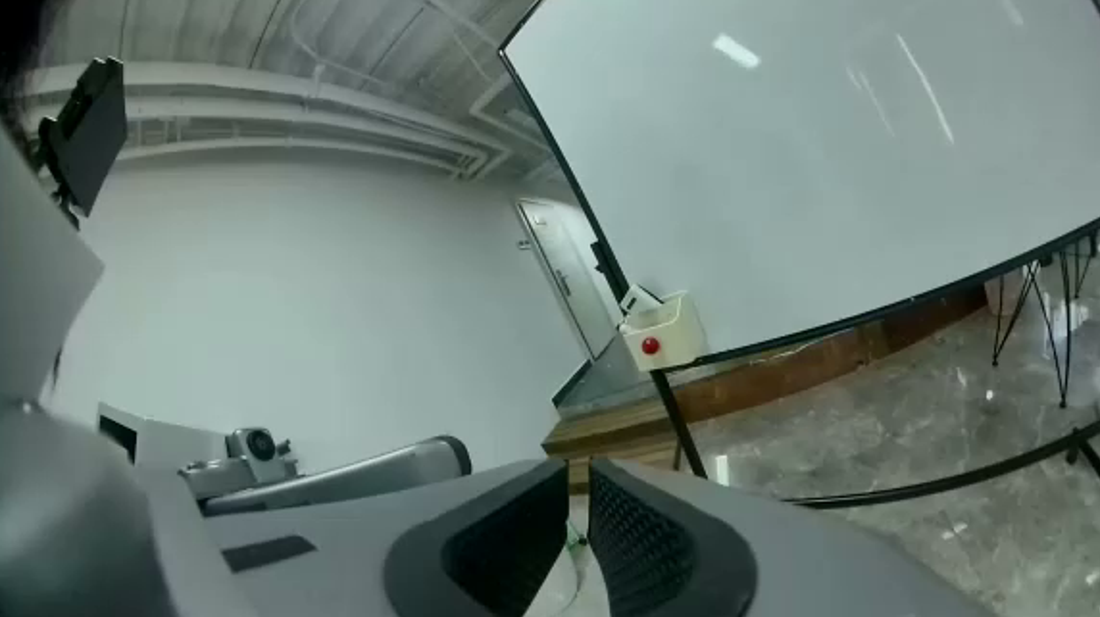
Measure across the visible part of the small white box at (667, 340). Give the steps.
True size ≈ 12.4 cm
Edge pixels: (652, 309), (680, 366)
Size in pixels = √((680 − 652)² + (366 − 309)²) = 64 px
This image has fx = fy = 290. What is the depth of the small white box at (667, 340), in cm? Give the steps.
Depth = focal length × true size / size in pixels = 290 × 12.4 / 64 = 56.2 cm
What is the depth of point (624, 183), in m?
0.54
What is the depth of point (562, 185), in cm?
457.2
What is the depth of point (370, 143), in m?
1.70
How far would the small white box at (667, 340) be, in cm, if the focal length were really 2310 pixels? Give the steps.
Depth = focal length × true size / size in pixels = 2310 × 12.4 / 64 = 447.6 cm
